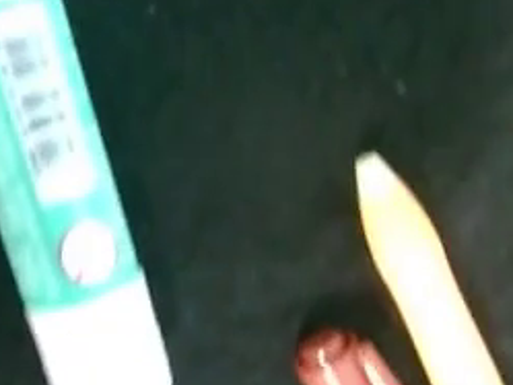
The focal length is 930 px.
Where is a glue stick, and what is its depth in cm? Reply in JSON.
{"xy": [36, 157], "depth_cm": 14.6}
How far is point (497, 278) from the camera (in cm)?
17.3
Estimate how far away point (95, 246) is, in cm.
15.1
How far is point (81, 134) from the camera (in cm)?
14.8
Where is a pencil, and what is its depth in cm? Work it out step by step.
Position in the image: (443, 309)
Edge pixels: (417, 351), (475, 325)
Apparent span = √((475 - 417)² + (351 - 325)²) = 64 px
Physical span ≈ 1.1 cm
Depth = focal length · physical span / apparent span = 930 · 1.1 / 64 = 16.0 cm
